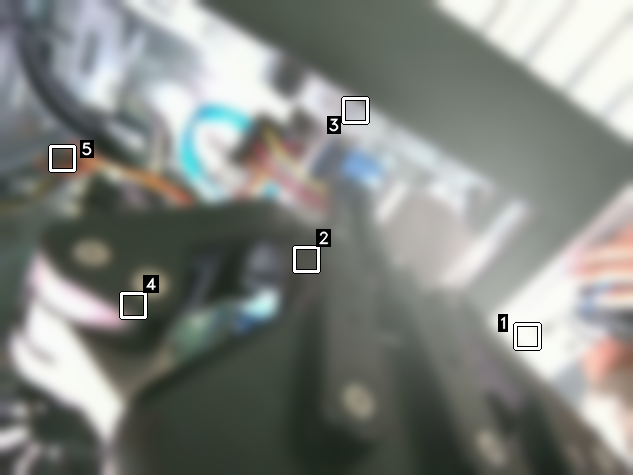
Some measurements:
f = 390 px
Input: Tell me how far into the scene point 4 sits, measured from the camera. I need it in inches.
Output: Around 2.7 in
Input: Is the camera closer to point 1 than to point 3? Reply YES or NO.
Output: NO
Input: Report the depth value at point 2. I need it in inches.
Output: Around 4.4 in
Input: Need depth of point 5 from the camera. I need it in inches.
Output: Around 11.6 in
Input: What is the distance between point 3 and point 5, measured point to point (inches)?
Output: Around 10.2 in
